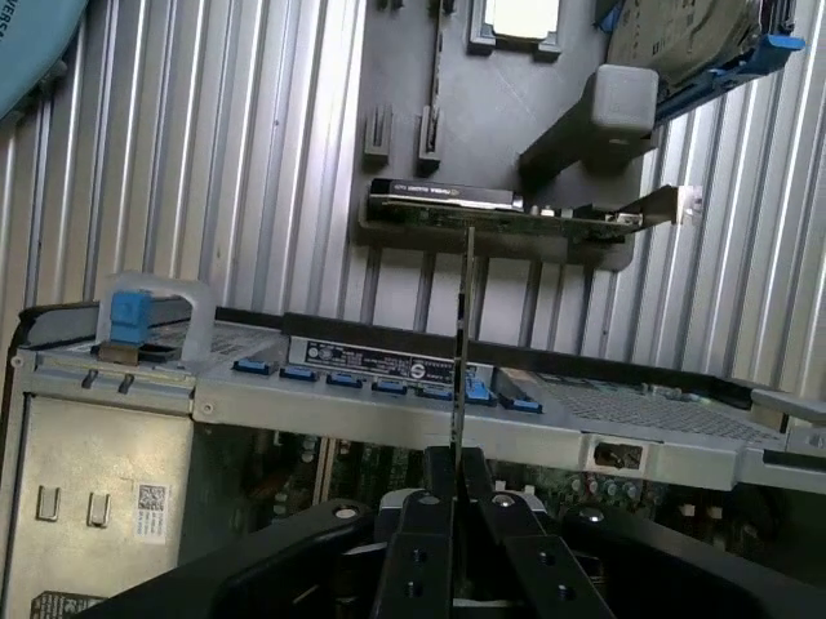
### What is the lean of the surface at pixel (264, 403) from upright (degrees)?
89 deg

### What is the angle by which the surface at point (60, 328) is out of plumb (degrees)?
4 deg

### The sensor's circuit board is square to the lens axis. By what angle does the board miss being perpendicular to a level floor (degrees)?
85 deg

